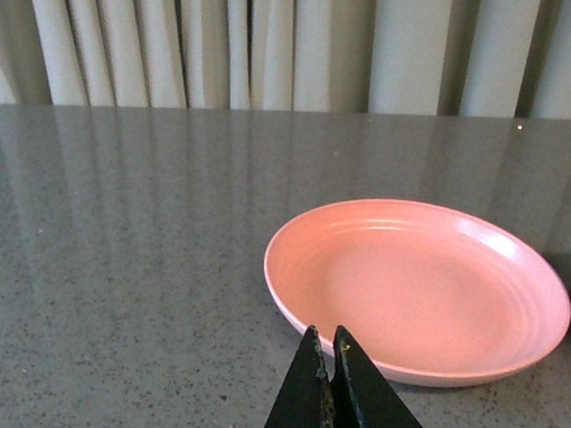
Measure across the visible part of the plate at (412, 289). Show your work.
True size ≈ 19.0 cm
Opposite edges: (263, 265), (568, 321)
Size in the image = √((568 − 263)² + (321 − 265)²) = 310 px
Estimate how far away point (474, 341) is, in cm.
32.4
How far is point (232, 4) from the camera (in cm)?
65.9
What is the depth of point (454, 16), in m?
0.682
